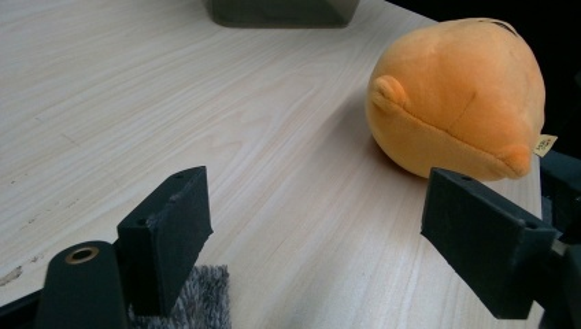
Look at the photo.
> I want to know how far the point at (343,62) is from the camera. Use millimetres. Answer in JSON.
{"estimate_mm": 352}
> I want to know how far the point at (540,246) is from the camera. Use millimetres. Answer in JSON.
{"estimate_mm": 64}
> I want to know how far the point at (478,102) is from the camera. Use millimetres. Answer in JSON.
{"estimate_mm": 176}
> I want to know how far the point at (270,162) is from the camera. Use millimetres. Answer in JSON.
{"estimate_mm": 229}
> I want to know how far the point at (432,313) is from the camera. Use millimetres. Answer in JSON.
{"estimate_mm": 173}
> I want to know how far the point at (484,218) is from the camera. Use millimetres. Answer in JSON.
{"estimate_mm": 74}
